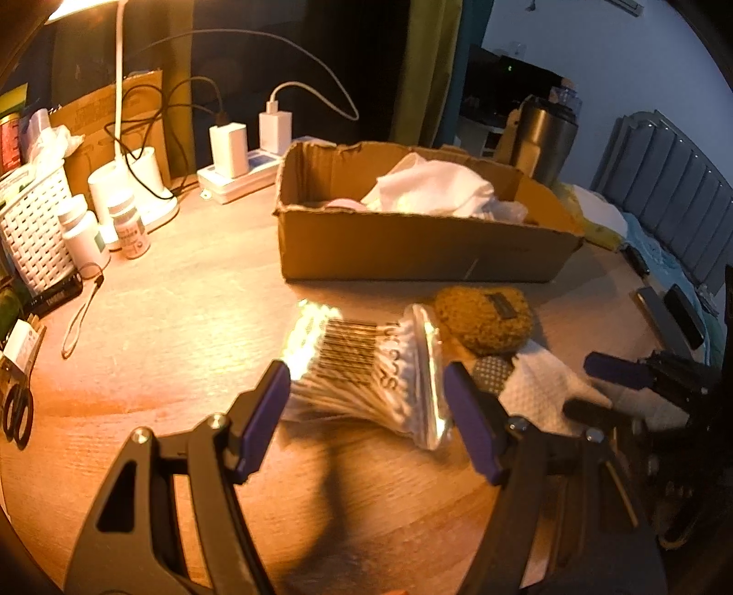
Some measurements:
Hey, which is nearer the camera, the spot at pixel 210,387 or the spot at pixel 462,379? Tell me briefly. The spot at pixel 462,379 is the nearer one.
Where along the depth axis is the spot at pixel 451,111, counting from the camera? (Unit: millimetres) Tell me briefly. I'd estimate 826 millimeters.
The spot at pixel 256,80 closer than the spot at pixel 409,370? no
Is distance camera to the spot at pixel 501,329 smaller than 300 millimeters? yes
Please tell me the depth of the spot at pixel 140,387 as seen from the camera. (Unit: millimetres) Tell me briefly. It's 129 millimeters away.
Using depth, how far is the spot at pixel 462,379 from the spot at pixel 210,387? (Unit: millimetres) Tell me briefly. Straight line: 137 millimeters.
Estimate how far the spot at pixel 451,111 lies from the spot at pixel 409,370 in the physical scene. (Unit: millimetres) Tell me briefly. 1033 millimeters or so.
